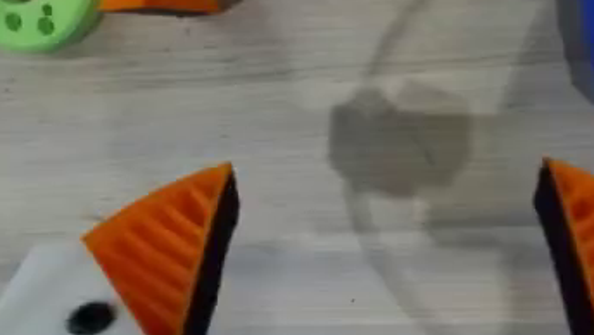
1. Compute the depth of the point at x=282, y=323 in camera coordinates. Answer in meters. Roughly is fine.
Estimated at 0.39m.
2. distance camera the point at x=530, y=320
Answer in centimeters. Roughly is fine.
Close to 35cm.
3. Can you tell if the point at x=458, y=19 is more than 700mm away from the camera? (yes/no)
No
